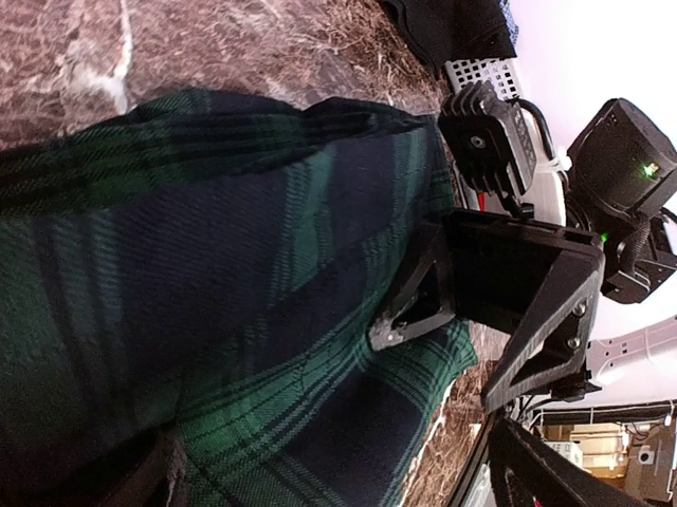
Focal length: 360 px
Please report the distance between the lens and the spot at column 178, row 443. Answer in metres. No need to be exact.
About 0.09 m.

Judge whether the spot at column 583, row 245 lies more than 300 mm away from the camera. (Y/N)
N.

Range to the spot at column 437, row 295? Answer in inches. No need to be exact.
About 8 in.

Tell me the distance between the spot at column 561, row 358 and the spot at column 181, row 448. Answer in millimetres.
About 164 mm.

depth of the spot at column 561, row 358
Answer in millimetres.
About 145 mm.

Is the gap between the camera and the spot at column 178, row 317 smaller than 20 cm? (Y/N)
Y.

